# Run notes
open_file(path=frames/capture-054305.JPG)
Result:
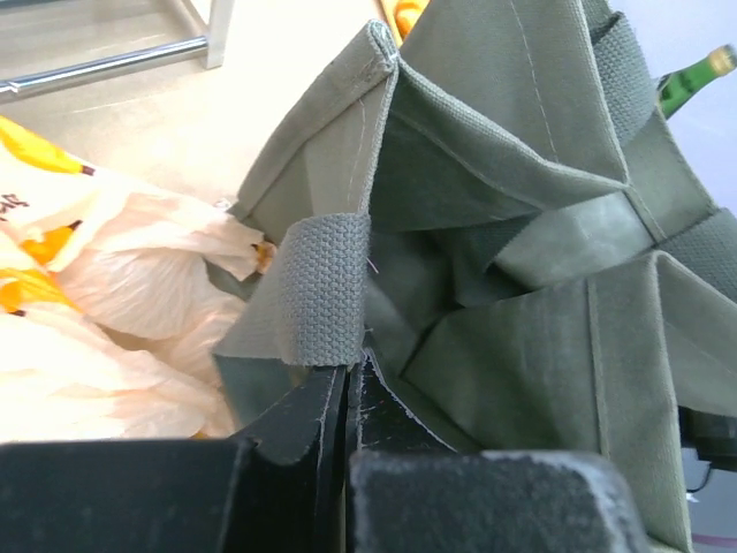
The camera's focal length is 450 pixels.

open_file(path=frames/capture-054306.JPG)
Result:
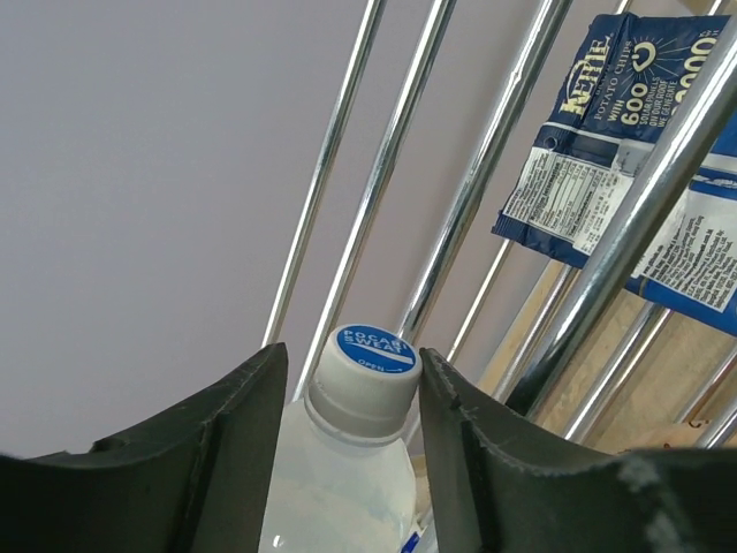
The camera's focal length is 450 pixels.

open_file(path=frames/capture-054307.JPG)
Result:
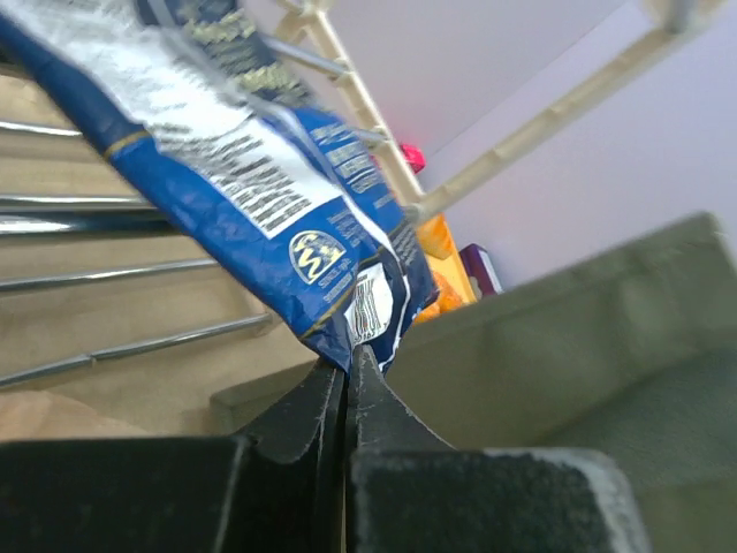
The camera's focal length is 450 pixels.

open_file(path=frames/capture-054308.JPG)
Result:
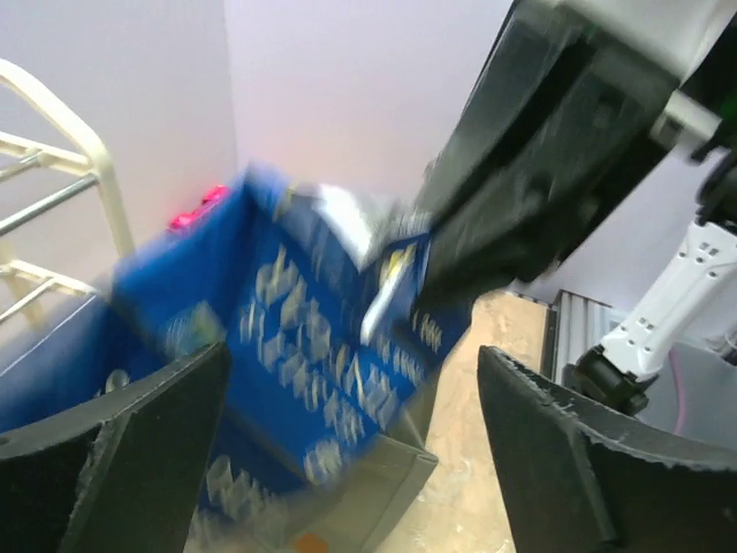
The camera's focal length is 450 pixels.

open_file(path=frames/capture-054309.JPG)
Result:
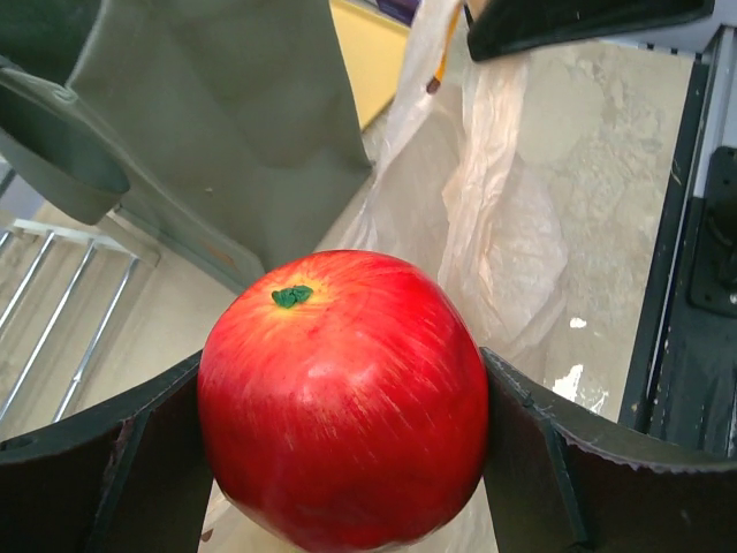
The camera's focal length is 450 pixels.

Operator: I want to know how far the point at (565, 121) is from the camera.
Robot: Roughly 53.4 centimetres.
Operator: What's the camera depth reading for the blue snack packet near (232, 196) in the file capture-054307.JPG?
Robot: The depth is 11.9 centimetres.
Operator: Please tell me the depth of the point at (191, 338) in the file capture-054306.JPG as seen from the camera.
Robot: 40.1 centimetres from the camera.
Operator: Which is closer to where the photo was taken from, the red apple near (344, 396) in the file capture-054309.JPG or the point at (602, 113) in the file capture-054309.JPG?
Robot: The red apple near (344, 396) in the file capture-054309.JPG is closer to the camera.
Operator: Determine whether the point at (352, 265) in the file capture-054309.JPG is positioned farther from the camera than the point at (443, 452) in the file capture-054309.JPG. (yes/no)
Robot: yes
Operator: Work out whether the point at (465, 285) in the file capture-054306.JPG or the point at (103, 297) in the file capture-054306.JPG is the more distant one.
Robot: The point at (465, 285) in the file capture-054306.JPG is the farther one.
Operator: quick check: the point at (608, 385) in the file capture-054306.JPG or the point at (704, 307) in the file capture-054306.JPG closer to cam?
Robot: Should be the point at (704, 307) in the file capture-054306.JPG.
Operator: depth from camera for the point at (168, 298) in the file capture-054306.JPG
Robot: It's roughly 37.1 centimetres from the lens.
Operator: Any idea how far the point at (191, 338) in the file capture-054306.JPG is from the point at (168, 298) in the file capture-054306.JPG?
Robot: That's roughly 4.7 centimetres.
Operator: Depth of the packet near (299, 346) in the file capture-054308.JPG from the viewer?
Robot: 15.3 centimetres, roughly.
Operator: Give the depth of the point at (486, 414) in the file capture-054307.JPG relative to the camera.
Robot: Around 20.1 centimetres.
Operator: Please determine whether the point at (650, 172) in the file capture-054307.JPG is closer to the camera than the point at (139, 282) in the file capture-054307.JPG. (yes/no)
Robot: no
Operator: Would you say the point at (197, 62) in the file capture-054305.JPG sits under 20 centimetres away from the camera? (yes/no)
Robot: no
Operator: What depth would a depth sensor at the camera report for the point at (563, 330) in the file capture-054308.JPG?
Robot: 80.0 centimetres.
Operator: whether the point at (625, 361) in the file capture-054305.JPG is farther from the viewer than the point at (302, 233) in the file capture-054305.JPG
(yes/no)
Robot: yes
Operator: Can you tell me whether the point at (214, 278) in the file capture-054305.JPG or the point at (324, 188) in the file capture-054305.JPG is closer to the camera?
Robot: The point at (324, 188) in the file capture-054305.JPG, it seems.
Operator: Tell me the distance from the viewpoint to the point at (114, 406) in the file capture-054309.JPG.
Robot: About 9.1 centimetres from the camera.
